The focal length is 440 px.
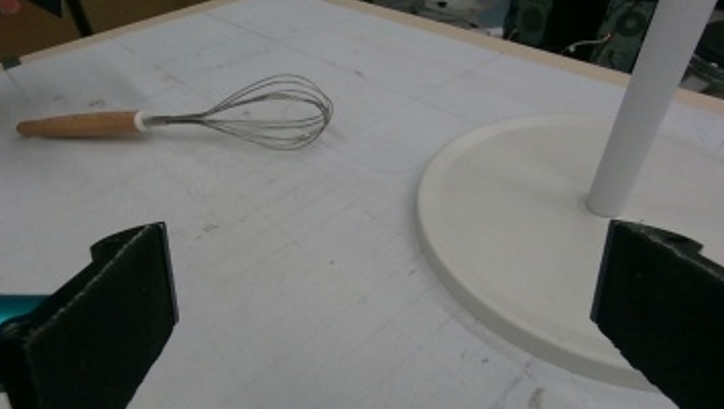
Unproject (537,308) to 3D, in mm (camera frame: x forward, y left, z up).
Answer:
(206, -80, -48)

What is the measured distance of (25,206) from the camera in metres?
0.294

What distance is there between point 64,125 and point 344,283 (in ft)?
0.934

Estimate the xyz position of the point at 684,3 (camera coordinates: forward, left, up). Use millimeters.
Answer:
(186, -128, 80)

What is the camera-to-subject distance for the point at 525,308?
20.6 centimetres

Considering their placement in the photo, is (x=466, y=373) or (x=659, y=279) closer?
(x=659, y=279)

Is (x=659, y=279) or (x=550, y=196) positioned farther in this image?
(x=550, y=196)

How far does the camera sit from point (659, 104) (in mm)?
212

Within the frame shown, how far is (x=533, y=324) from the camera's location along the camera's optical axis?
200mm

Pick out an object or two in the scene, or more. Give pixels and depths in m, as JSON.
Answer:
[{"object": "whisk", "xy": [212, 119], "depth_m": 0.374}]

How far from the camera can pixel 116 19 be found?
174.7 cm

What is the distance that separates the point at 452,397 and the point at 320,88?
30.5 cm

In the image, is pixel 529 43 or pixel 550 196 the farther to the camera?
pixel 529 43

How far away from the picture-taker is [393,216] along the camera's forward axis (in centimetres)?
27.3

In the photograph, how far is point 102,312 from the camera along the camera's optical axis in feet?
0.212

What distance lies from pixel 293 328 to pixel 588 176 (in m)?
0.200

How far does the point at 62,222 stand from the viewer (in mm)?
280

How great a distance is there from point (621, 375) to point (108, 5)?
6.781 ft
